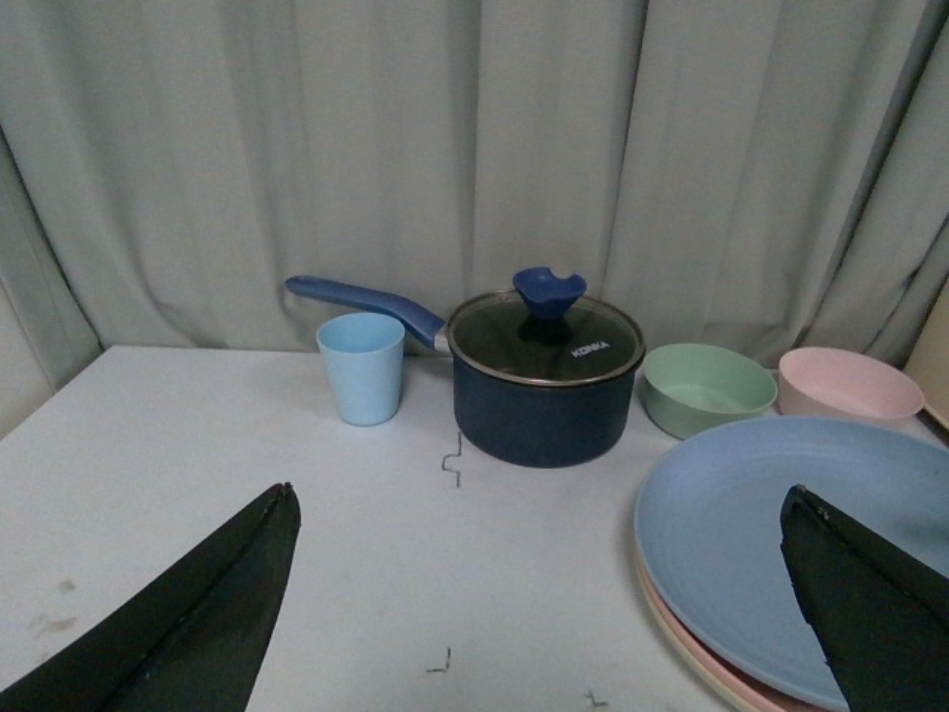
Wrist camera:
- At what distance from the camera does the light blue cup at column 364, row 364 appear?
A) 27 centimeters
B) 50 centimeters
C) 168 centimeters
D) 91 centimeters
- B
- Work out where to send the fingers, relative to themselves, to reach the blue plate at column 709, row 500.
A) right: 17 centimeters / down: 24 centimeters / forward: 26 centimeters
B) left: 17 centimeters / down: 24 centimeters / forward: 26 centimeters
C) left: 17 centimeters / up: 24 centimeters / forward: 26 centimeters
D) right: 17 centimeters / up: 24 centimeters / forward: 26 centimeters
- A
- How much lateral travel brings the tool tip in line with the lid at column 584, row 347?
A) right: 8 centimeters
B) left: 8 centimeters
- A
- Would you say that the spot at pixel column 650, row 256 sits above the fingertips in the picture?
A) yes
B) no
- A
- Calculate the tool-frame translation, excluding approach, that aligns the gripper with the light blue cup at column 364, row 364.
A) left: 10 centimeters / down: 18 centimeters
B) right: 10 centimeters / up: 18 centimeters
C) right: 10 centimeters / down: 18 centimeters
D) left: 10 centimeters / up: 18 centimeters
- A
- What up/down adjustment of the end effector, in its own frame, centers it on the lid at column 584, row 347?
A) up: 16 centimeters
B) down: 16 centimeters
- B
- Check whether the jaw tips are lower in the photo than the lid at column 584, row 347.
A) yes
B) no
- A
